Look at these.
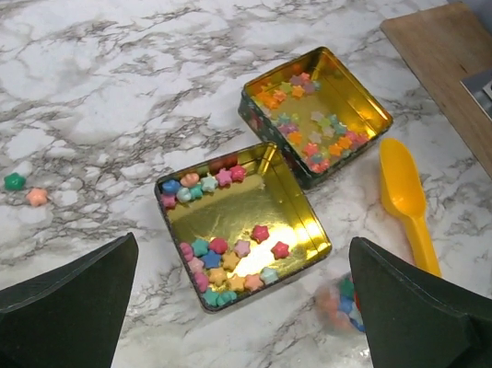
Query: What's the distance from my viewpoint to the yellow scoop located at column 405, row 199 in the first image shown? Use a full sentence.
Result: The camera sees the yellow scoop located at column 405, row 199 in the first image shown at a depth of 49.6 cm.
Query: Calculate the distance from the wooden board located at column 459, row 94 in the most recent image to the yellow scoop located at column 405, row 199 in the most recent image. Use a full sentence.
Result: The distance of the wooden board located at column 459, row 94 in the most recent image from the yellow scoop located at column 405, row 199 in the most recent image is about 28.6 cm.
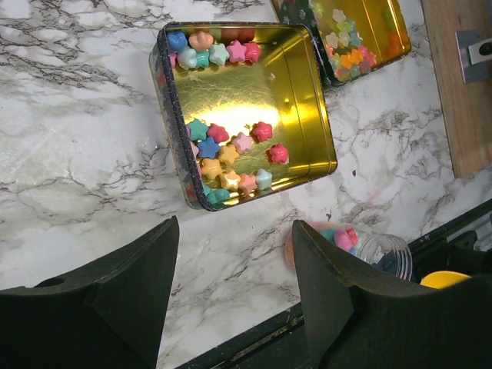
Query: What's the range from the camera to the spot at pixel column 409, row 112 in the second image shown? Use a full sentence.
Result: From where the picture was taken, the spot at pixel column 409, row 112 in the second image shown is about 50.8 cm away.
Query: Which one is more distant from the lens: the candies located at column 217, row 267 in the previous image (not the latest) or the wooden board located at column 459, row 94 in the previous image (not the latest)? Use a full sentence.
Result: Between the candies located at column 217, row 267 in the previous image (not the latest) and the wooden board located at column 459, row 94 in the previous image (not the latest), the greater distance from the camera belongs to the wooden board.
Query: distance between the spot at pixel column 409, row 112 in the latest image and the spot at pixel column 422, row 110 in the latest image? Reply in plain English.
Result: Straight-line distance, the spot at pixel column 409, row 112 in the latest image to the spot at pixel column 422, row 110 in the latest image: 3.9 cm.
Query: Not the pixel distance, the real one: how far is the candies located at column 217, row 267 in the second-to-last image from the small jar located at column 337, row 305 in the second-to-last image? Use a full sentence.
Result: The distance from the candies located at column 217, row 267 in the second-to-last image to the small jar located at column 337, row 305 in the second-to-last image is 15.0 cm.
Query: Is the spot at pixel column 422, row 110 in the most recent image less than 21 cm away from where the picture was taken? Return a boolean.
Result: false
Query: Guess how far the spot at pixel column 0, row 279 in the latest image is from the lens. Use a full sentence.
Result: The depth of the spot at pixel column 0, row 279 in the latest image is 24.0 cm.
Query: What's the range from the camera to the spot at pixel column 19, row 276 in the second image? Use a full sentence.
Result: The spot at pixel column 19, row 276 in the second image appears at a camera distance of 24.6 cm.
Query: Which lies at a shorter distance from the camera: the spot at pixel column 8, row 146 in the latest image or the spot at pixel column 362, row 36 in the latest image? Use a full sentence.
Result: Of the spot at pixel column 362, row 36 in the latest image and the spot at pixel column 8, row 146 in the latest image, the one nearer the lens is the spot at pixel column 8, row 146 in the latest image.
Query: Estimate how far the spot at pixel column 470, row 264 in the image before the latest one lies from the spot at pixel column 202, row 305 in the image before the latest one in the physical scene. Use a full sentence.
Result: Measured in 3D, the distance from the spot at pixel column 202, row 305 in the image before the latest one to the spot at pixel column 470, row 264 in the image before the latest one is 39.8 cm.
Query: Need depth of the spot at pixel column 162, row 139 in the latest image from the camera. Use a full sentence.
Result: The camera's distance to the spot at pixel column 162, row 139 in the latest image comes out to 30.6 cm.
